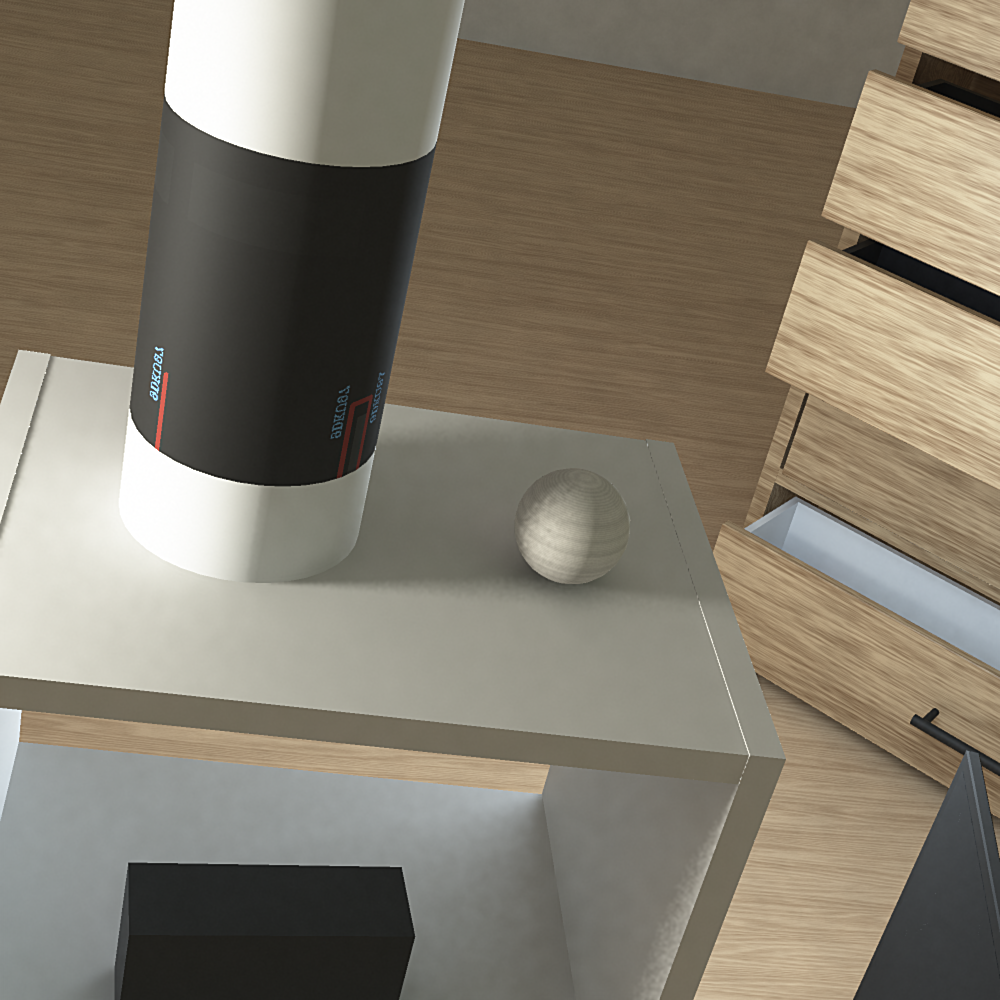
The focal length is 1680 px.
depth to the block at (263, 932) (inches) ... 25.4
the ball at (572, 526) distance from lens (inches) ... 23.5
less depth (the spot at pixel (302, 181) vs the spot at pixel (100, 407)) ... spot at pixel (302, 181)
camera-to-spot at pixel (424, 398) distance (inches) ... 82.7
